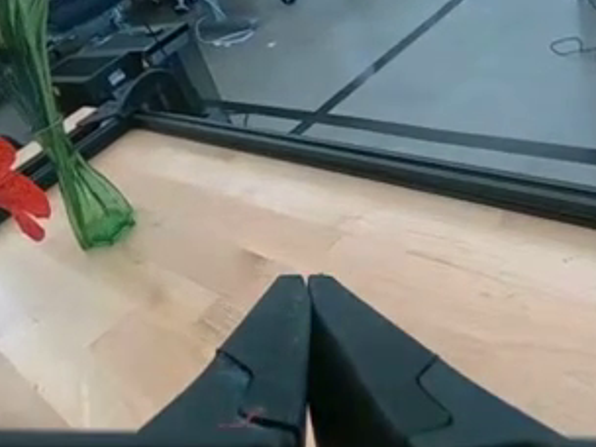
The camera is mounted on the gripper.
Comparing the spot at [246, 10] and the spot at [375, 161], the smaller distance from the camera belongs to the spot at [375, 161].
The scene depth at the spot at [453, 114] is 2.26 m.
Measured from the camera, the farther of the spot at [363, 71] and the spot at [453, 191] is the spot at [363, 71].
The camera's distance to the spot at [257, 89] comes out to 2.99 m.
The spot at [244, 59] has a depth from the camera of 3.40 m.
